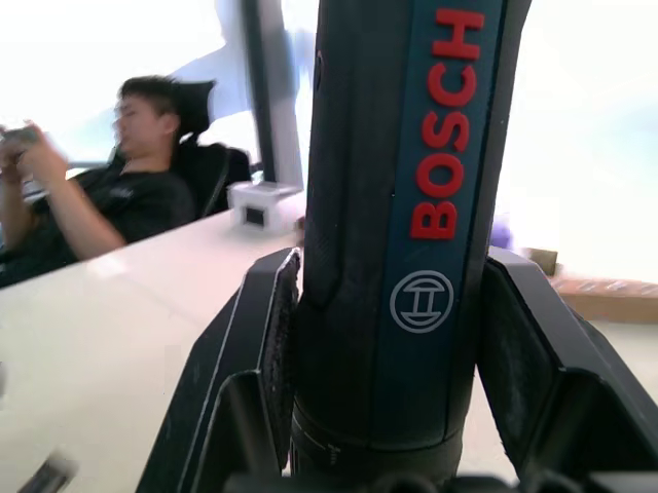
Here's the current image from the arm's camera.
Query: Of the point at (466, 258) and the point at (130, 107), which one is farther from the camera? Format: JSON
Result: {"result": "point at (130, 107)"}
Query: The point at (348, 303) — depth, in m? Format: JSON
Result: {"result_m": 0.071}
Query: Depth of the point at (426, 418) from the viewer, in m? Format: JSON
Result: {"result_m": 0.077}
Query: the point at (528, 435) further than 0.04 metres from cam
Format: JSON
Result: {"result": true}
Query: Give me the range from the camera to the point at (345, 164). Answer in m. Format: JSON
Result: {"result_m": 0.066}
